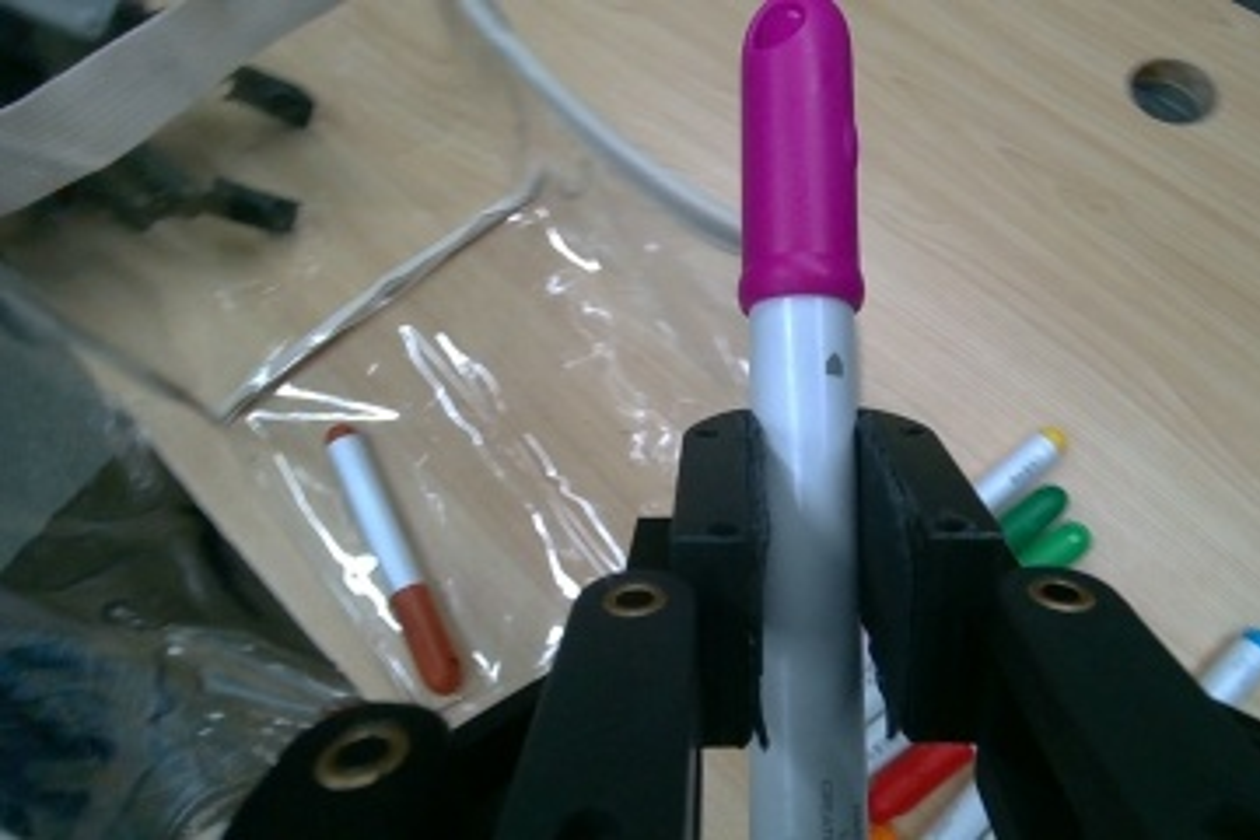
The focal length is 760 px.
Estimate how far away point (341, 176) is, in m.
0.42
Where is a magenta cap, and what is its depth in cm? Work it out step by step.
Location: (803, 159)
Endpoints: (743, 157), (855, 157)
Size in pixels = 855 - 743 = 112 px
True size ≈ 1.8 cm
Depth = focal length · true size / size in pixels = 760 · 1.8 / 112 = 12.2 cm
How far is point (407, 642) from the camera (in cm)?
31.4
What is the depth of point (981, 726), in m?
0.08
